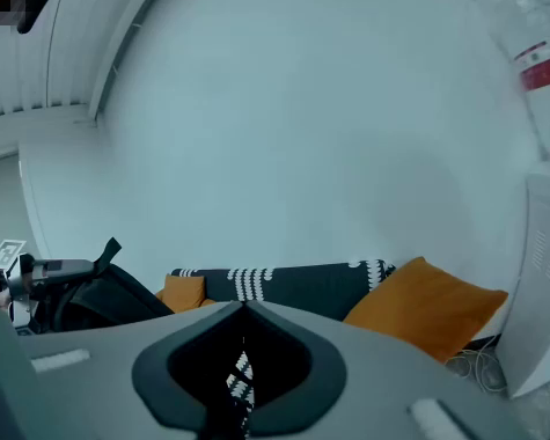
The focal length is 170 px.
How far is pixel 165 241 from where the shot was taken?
1.291 m

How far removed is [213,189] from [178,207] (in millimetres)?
375

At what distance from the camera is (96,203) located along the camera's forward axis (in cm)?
133.2

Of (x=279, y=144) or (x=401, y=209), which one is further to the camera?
(x=279, y=144)

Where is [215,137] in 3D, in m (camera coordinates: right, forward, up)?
(-0.291, 0.806, 0.425)

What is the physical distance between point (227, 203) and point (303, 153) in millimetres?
464

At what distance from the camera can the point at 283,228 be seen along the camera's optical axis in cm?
79.3

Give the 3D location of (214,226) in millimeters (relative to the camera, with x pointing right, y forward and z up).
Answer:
(-351, 981, -38)

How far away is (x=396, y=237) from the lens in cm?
59.5

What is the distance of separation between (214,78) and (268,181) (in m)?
0.608

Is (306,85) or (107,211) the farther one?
(107,211)

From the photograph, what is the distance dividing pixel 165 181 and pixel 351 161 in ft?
3.803

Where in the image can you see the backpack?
[100, 302]

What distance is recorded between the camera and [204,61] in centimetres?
69.4

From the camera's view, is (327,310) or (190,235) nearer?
(327,310)

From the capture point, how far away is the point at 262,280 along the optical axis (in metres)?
0.856

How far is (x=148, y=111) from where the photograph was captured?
978 millimetres

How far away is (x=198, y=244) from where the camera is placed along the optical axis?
43.07 inches
